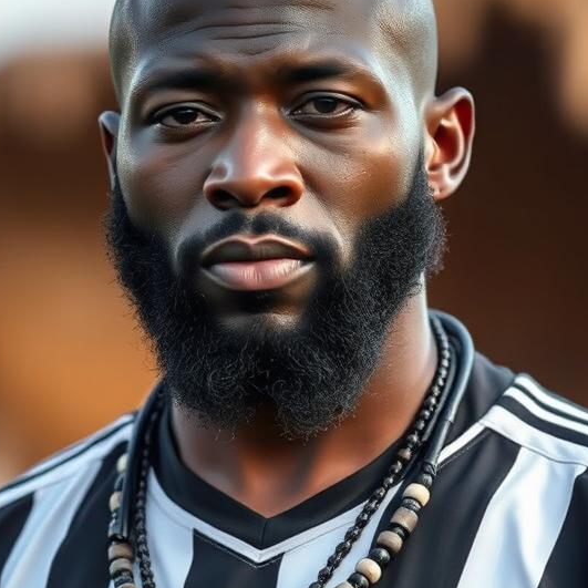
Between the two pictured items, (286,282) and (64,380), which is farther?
(64,380)

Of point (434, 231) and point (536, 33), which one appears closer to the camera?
point (434, 231)

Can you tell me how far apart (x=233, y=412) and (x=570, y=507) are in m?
0.48

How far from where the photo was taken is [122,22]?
4645 mm

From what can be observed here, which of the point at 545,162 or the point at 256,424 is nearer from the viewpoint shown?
the point at 256,424

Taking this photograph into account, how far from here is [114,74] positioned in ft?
15.6

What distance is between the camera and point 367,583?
4150 millimetres

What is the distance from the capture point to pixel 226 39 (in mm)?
4285

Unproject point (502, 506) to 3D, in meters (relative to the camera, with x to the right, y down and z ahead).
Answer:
(0.25, 0.26, 4.24)

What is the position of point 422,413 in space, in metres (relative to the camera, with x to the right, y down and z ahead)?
(0.16, 0.15, 4.50)

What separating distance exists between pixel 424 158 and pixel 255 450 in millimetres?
444

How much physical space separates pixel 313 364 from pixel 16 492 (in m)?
0.74

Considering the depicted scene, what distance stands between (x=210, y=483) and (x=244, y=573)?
256mm

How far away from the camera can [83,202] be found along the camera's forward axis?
1381cm

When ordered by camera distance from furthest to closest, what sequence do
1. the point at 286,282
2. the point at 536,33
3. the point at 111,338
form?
the point at 111,338 > the point at 536,33 > the point at 286,282

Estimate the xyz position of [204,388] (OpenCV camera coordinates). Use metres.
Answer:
(-0.11, 0.12, 4.41)

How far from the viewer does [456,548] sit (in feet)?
13.7

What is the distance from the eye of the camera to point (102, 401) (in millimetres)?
15056

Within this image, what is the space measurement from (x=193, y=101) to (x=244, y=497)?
0.52 m

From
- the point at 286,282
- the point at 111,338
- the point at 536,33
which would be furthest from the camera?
the point at 111,338

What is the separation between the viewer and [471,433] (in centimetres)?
445

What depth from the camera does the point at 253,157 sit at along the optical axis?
13.7 ft

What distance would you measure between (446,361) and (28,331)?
9995 millimetres
